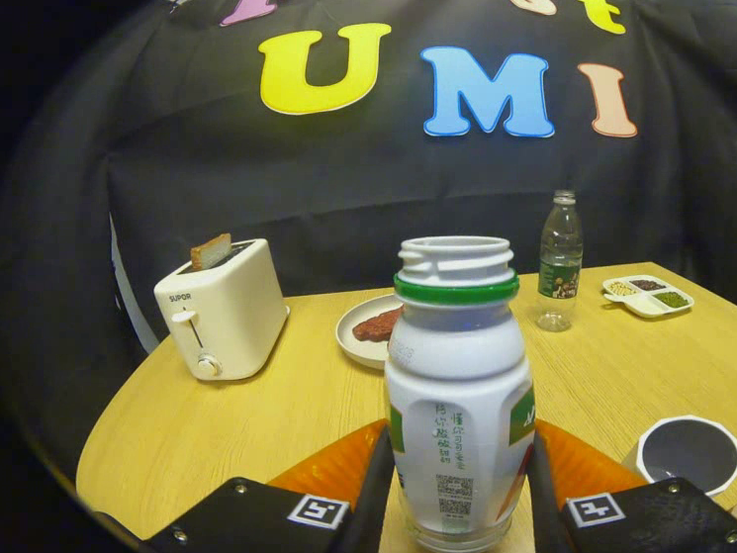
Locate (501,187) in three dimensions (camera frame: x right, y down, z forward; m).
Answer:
(0.298, -0.247, 0.691)

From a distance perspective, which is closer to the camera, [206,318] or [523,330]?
[206,318]

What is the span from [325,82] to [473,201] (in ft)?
1.582

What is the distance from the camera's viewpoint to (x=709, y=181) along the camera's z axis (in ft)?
1.686

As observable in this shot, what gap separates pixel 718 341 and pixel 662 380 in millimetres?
164

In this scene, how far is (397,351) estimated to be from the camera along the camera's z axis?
0.320 feet

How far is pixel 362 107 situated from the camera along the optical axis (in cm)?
63.7

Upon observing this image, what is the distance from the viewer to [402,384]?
94mm

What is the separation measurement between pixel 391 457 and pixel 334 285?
0.646 m

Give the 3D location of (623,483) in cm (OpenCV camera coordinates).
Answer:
(7.2, 7.5, 5.6)

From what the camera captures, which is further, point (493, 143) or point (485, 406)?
point (493, 143)

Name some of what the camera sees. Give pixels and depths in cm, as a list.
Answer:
- cup (690,453): 9.4 cm
- bottle (460,393): 8.3 cm
- bench (217,421): 34.3 cm

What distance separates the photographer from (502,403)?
83mm

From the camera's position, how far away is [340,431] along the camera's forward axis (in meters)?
0.306

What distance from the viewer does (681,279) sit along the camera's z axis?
0.458 m

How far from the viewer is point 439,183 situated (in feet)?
2.263

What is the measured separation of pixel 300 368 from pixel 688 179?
3.949 ft

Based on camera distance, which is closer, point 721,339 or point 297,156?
point 721,339
